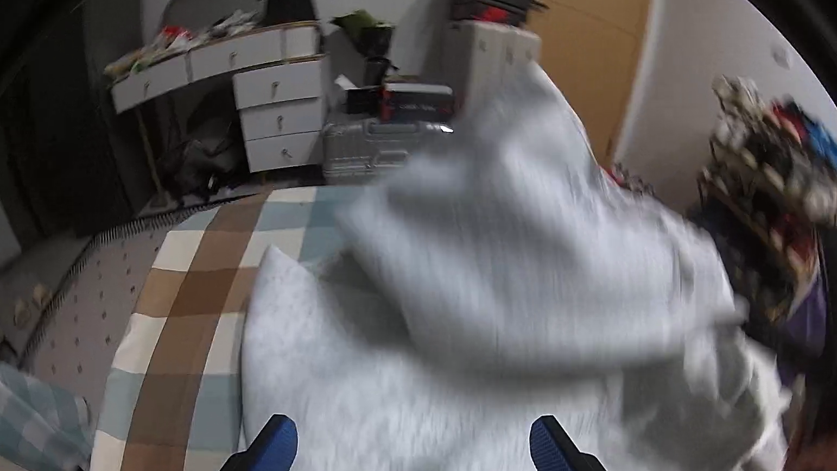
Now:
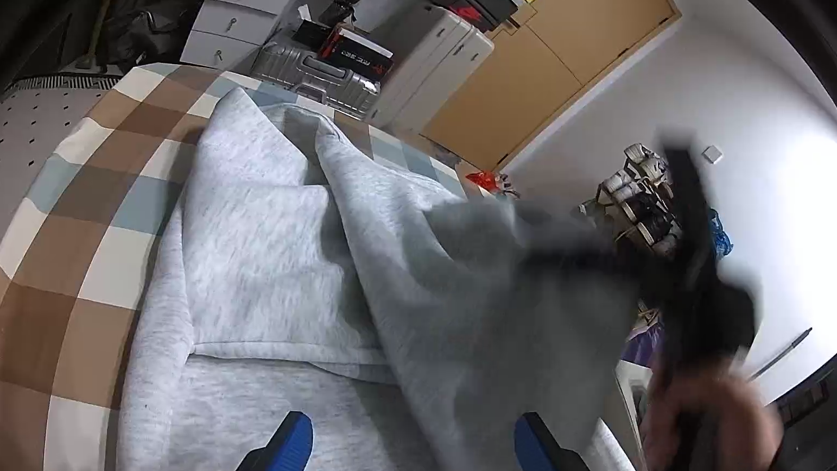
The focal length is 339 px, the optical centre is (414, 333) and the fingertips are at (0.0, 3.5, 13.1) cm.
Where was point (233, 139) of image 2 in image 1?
[283, 319]
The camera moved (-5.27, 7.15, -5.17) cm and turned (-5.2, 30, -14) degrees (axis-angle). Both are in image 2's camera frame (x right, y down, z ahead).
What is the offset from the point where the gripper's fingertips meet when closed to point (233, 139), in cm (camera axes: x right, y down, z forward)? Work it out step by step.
Same point in image 1: (283, 319)
Lens distortion: too large to triangulate
Estimated depth ≈ 20.7 cm
Right of the camera ≈ -14.4 cm
Down from the camera ≈ -15.4 cm
From the fingertips = (right, down, depth) - fingertips = (-14.4, -15.4, 20.7) - (0.0, 3.5, 13.1) = (-14.4, -18.9, 7.6) cm
Between the fingers? no
